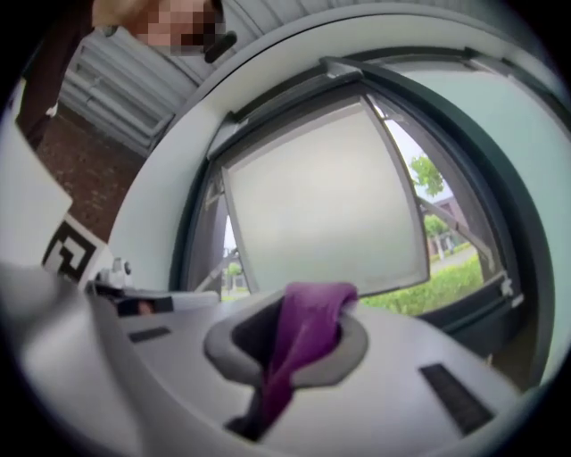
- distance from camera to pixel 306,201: 0.52 m
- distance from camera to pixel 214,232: 0.57 m
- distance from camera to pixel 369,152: 0.41 m
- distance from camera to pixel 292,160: 0.55 m
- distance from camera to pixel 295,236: 0.53 m
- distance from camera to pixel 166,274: 0.38 m
